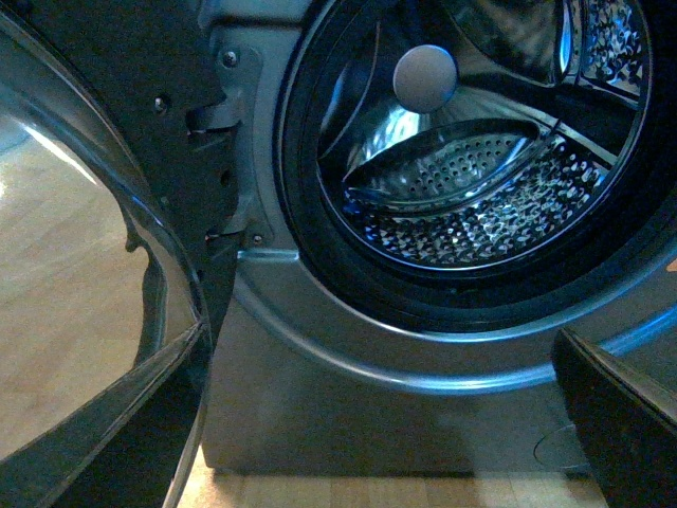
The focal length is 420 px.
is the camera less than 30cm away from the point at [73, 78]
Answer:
yes
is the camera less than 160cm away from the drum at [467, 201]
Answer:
yes
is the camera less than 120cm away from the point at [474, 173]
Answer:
yes
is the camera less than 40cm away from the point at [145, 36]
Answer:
yes
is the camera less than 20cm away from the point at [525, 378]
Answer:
no
